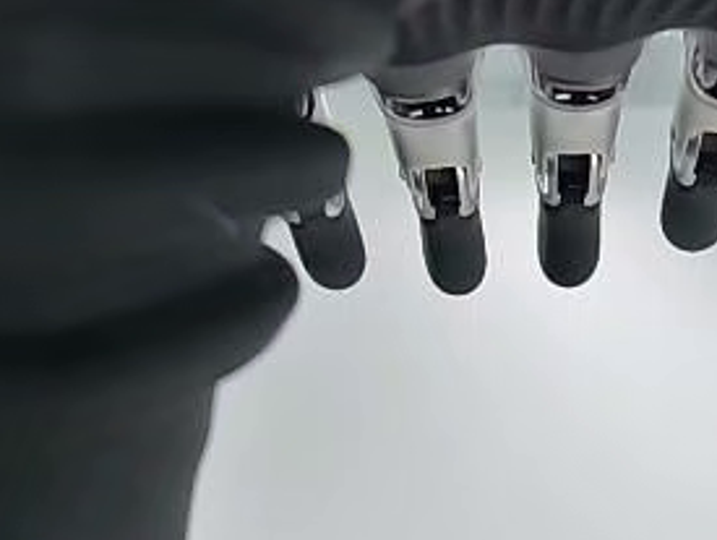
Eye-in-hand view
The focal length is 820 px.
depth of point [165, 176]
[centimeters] 5.2 cm.
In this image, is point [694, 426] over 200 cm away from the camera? No.
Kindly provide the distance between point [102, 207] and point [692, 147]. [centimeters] 11.3 cm.
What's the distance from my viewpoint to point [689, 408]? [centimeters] 103.5 cm.
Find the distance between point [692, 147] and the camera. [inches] 5.4 in.
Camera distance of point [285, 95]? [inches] 2.2 in.
